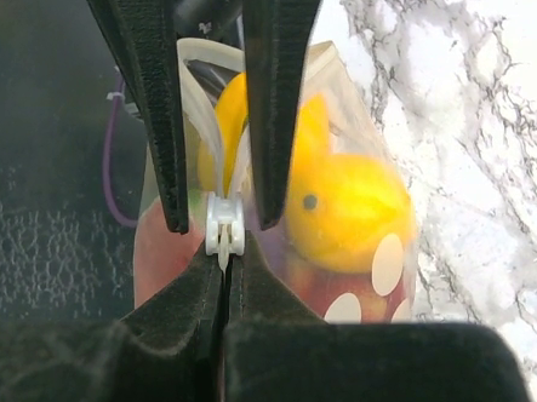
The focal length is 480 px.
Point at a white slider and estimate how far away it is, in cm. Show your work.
Position in the image: (224, 225)
Edge pixels: (205, 232), (244, 232)
Apparent size = 244 - 205 = 39 px
Physical size: about 1.1 cm
Distance from the camera = focal length * physical size / apparent size = 480 * 1.1 / 39 = 13.5 cm
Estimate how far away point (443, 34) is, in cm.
47.7
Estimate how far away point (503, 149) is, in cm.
42.8
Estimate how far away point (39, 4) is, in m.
0.60
